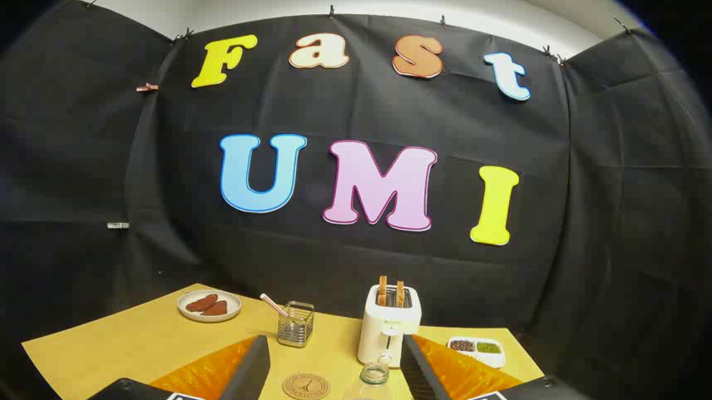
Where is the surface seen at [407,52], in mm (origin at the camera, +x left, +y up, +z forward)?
(-212, 672, 914)

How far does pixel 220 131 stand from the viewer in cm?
91.6

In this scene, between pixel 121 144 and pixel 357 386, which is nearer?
pixel 357 386

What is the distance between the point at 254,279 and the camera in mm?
863

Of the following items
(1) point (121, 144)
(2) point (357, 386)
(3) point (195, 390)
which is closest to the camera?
(3) point (195, 390)

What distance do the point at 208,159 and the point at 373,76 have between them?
0.701 meters

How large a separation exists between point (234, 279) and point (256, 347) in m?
0.889

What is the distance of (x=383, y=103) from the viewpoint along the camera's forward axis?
2.926 ft

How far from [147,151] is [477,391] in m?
1.324

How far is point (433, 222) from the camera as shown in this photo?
0.839 metres

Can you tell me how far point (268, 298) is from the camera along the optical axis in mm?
547

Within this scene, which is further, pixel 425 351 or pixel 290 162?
pixel 290 162

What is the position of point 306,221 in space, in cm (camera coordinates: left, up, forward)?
(15.8, -7.8, 85.8)

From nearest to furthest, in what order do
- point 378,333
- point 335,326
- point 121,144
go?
point 378,333 < point 335,326 < point 121,144

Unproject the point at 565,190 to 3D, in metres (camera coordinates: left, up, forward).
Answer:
(-0.813, 0.070, 0.828)

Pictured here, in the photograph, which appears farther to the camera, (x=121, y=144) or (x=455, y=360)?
(x=121, y=144)

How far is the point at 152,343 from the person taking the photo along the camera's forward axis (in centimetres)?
40.4

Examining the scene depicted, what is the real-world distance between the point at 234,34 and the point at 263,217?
1.020 metres

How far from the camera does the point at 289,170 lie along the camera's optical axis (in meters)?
0.878

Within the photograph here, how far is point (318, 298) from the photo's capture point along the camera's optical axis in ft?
2.756

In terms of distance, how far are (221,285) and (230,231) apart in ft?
0.839

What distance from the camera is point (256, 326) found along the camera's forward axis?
0.619m

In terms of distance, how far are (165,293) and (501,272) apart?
1351 millimetres
